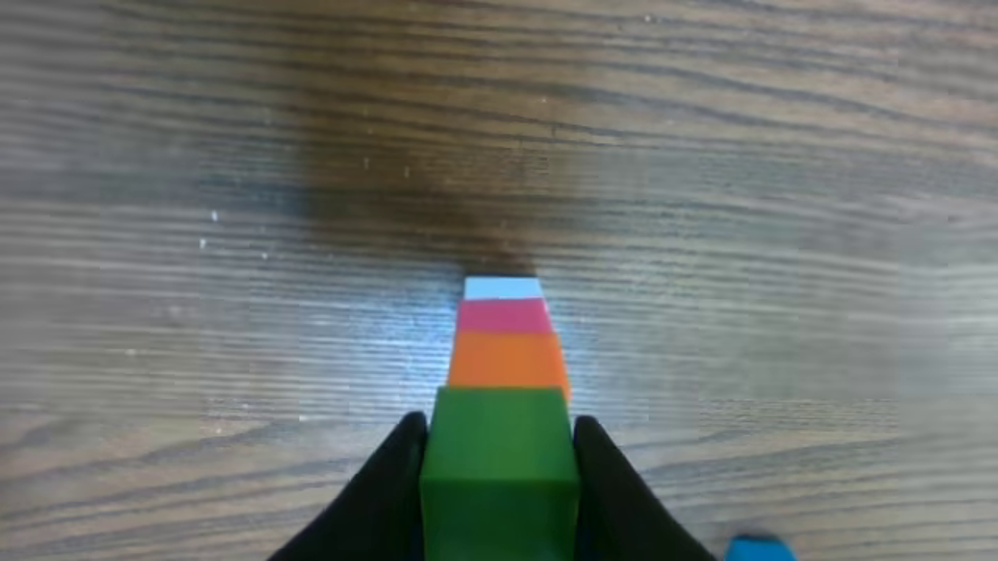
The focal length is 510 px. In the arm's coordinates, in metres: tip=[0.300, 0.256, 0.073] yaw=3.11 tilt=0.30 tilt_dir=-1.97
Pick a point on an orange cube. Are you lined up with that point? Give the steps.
Orange cube: at (510, 362)
Spot straight below the gripper: (501, 436)
Offset right in the image ≈ 0.003 m
Offset up in the image ≈ 0.004 m
Image right, in the arm's axes = (cos(yaw), sin(yaw)) = (cos(3.11), sin(3.11)) = (-1.000, 0.032)
Image up, in the arm's axes = (-sin(yaw), cos(yaw)) = (-0.032, -1.000)
Move = offset right × image right + offset up × image up = 0.003 × (-1.000, 0.032) + 0.004 × (-0.032, -1.000) = (-0.003, -0.004) m
Goal = tip + move = (0.300, 0.256) + (-0.003, -0.004) = (0.297, 0.252) m
Distance to move = √((-0.003)² + (-0.004)²) = 0.005 m
Lined up (within 0.02 m)? 0.005 < 0.02, so yes
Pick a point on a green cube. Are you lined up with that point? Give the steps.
Green cube: at (499, 454)
Spot straight below the gripper: (501, 436)
Offset right in the image ≈ -0.001 m
Offset up in the image ≈ 0.004 m
Image right, in the arm's axes = (cos(yaw), sin(yaw)) = (cos(3.11), sin(3.11)) = (-1.000, 0.032)
Image up, in the arm's axes = (-sin(yaw), cos(yaw)) = (-0.032, -1.000)
Move = offset right × image right + offset up × image up = -0.001 × (-1.000, 0.032) + 0.004 × (-0.032, -1.000) = (0.001, -0.004) m
Goal = tip + move = (0.300, 0.256) + (0.001, -0.004) = (0.301, 0.252) m
Distance to move = √(0.001² + (-0.004)²) = 0.004 m
Lined up (within 0.02 m)? 0.004 < 0.02, so yes
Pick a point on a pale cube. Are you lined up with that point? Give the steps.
Pale cube: at (502, 289)
Spot straight below the gripper: (501, 436)
Offset right in the image ≈ 0.004 m
Offset up in the image ≈ 0.004 m
Image right, in the arm's axes = (cos(yaw), sin(yaw)) = (cos(3.11), sin(3.11)) = (-1.000, 0.032)
Image up, in the arm's axes = (-sin(yaw), cos(yaw)) = (-0.032, -1.000)
Move = offset right × image right + offset up × image up = 0.004 × (-1.000, 0.032) + 0.004 × (-0.032, -1.000) = (-0.004, -0.004) m
Goal = tip + move = (0.300, 0.256) + (-0.004, -0.004) = (0.296, 0.252) m
Distance to move = √((-0.004)² + (-0.004)²) = 0.006 m
Lined up (within 0.02 m)? 0.006 < 0.02, so yes
